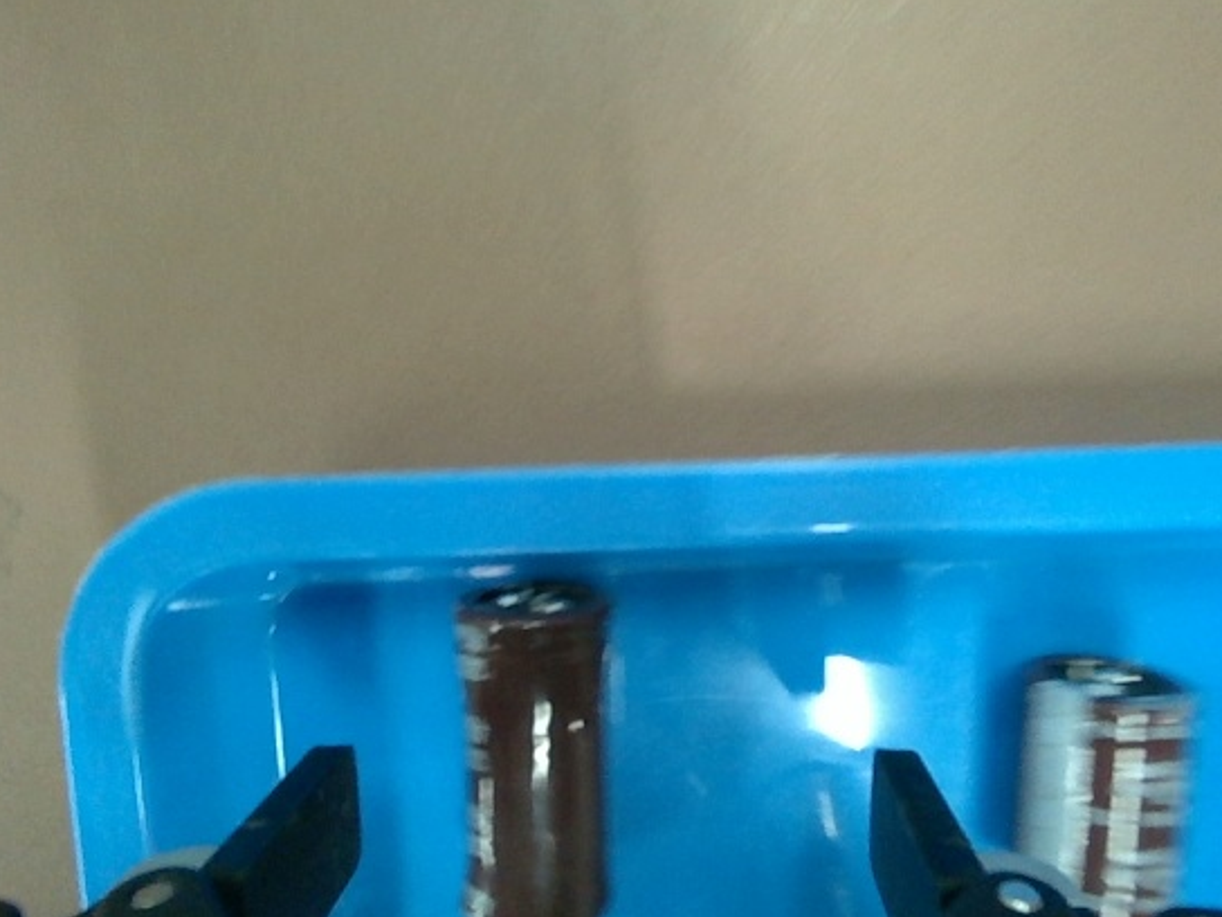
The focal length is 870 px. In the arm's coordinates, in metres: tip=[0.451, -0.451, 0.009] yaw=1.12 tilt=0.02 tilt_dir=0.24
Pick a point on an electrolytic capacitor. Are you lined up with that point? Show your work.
Electrolytic capacitor: pixel (533, 756)
Where the gripper would land: (615, 797)
Offset right in the picture ≈ -0.012 m
Offset up in the picture ≈ 0.015 m
Picture right, in the arm's axes = (cos(yaw), sin(yaw)) = (cos(1.12), sin(1.12)) = (0.436, 0.900)
Picture up, in the arm's axes = (-sin(yaw), cos(yaw)) = (-0.900, 0.436)
Move = offset right × picture right + offset up × picture up = -0.012 × (0.436, 0.900) + 0.015 × (-0.900, 0.436) = (-0.019, -0.004) m
Target = tip + move = (0.451, -0.451) + (-0.019, -0.004) = (0.432, -0.455) m
Length of the move = √((-0.019)² + (-0.004)²) = 0.019 m
Lined up (within 0.02 m)? 0.019 < 0.02, so yes
